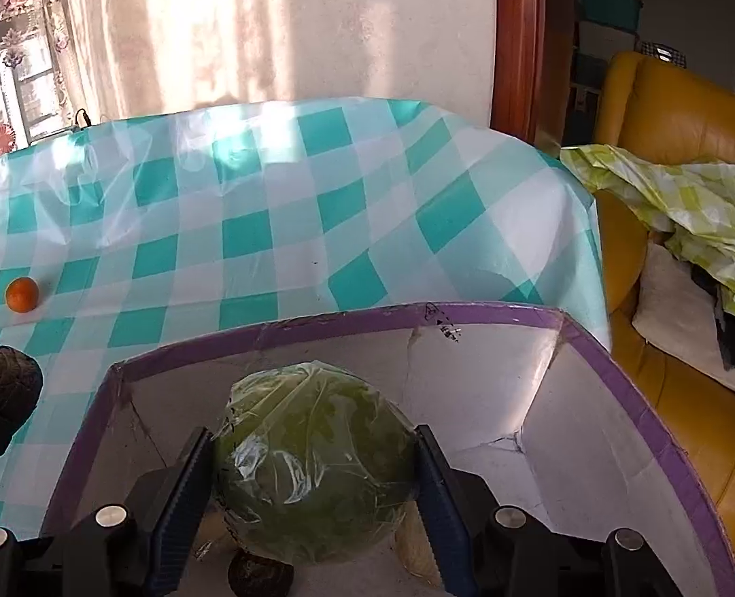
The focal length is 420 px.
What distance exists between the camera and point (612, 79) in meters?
0.962

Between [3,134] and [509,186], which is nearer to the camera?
[509,186]

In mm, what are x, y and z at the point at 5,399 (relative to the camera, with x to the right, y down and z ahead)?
(-123, 32, 100)

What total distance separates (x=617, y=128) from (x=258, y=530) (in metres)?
1.289

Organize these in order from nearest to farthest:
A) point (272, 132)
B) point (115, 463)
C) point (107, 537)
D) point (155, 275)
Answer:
point (107, 537) < point (115, 463) < point (155, 275) < point (272, 132)

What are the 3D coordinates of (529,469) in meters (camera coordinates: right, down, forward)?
(0.113, 0.112, 0.253)

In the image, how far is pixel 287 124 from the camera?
473 mm

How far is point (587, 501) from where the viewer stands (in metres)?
0.194

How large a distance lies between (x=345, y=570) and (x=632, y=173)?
889mm

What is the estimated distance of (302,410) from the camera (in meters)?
0.096

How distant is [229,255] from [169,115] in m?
0.213

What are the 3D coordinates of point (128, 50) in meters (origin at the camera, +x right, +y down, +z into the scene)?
(-0.534, -0.607, 0.746)

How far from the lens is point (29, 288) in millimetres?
371

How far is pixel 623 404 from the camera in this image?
0.173m

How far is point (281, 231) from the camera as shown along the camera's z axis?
1.467 ft

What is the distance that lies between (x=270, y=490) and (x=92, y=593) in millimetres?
49

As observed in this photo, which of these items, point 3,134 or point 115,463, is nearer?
point 115,463

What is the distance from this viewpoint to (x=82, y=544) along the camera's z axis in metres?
0.054

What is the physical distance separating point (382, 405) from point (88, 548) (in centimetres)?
7.7

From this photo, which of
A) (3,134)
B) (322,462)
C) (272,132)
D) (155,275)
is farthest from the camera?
(3,134)

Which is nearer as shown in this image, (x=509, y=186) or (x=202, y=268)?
(x=509, y=186)

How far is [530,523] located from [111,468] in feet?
0.556

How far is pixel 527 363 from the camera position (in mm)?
232
